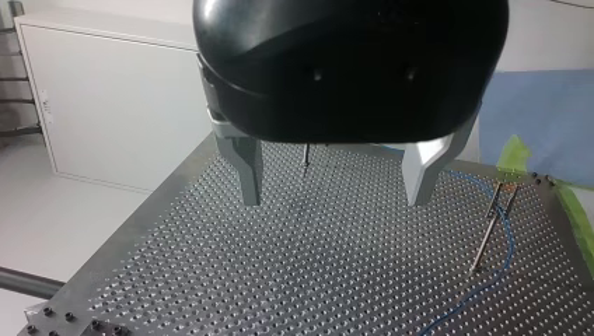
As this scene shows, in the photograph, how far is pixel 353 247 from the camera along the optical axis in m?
0.736

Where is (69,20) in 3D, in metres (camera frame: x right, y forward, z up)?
(-0.898, 1.649, 0.623)

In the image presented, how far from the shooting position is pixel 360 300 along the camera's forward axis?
63.5 centimetres

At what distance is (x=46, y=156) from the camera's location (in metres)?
2.184

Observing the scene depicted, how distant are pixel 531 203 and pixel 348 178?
15.50 inches

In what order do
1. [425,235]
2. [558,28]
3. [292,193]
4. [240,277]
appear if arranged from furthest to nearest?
[558,28]
[292,193]
[425,235]
[240,277]

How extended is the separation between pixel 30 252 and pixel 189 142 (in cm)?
72.5

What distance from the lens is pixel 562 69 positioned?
1453mm

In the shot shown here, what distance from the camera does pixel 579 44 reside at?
4.627ft

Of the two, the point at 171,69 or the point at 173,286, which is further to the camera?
the point at 171,69

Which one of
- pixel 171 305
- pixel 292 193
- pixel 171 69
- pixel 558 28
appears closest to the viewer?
pixel 171 305

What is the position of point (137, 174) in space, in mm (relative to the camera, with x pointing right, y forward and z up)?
(-733, 1908, 31)

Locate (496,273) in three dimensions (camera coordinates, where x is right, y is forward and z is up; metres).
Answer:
(0.325, 0.713, -0.154)

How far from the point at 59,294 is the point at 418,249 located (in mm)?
563

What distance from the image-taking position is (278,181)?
890 mm

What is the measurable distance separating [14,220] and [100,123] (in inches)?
20.64

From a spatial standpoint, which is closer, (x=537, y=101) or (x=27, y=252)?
(x=537, y=101)

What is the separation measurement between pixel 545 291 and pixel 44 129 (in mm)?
1983

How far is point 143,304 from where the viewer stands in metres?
0.592

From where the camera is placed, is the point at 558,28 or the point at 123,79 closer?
the point at 558,28

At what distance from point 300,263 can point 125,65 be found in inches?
50.55

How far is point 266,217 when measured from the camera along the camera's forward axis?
2.567 feet

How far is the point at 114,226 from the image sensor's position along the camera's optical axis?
178.1 centimetres
